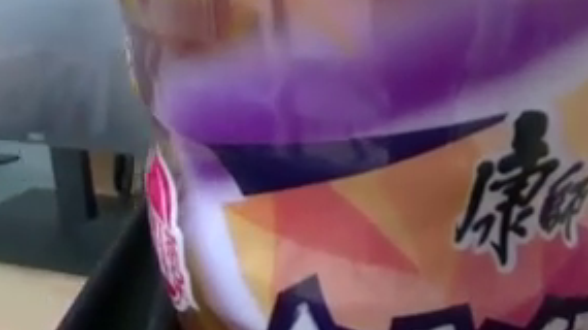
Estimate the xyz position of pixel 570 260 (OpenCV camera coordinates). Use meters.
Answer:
(0.029, 0.010, 0.069)

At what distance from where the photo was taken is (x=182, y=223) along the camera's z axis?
0.075 m

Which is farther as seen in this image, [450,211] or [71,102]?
[71,102]

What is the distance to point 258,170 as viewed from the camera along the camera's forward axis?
0.065 m

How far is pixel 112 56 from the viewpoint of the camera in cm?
65.9

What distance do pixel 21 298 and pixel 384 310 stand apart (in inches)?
23.09

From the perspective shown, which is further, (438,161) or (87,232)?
(87,232)

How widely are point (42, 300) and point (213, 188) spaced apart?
1.866 ft

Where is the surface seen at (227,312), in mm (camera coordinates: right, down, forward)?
(-7, 16, 74)

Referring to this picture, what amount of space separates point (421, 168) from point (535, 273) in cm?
1.8

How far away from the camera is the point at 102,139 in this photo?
66.6 centimetres

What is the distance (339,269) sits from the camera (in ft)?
0.217

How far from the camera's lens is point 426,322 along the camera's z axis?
6.8cm

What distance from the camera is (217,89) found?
64mm

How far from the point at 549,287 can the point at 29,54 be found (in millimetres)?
702

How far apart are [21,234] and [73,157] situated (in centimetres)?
9.4

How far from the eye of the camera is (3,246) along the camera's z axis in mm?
682

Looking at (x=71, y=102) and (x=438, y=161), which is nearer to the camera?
(x=438, y=161)

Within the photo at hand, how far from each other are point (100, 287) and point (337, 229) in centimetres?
4.1

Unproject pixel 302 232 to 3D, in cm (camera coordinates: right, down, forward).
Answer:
(0.1, 0.7, 6.6)

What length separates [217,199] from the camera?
0.224 feet
